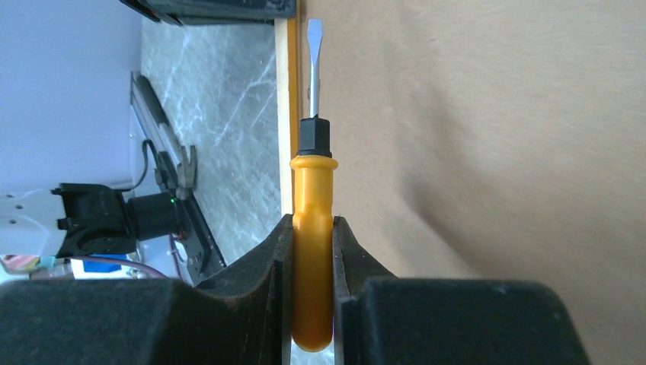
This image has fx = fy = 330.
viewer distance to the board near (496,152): 5.2in
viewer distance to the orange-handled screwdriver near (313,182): 4.8in
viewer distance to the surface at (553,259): 4.8in
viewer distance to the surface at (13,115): 21.6in
